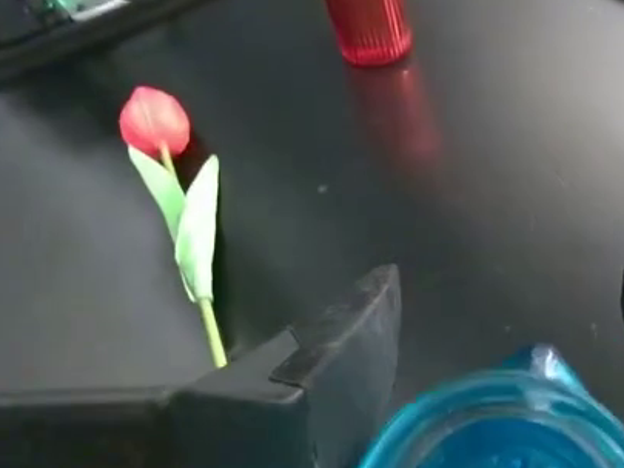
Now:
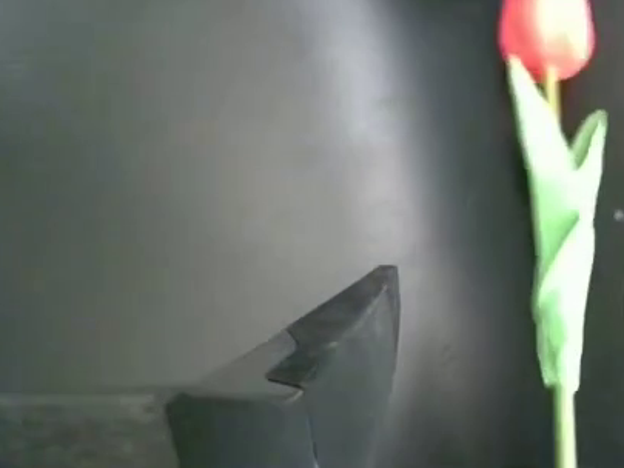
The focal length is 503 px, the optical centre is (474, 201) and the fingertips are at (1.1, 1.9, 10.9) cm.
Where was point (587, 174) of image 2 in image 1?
[205, 197]
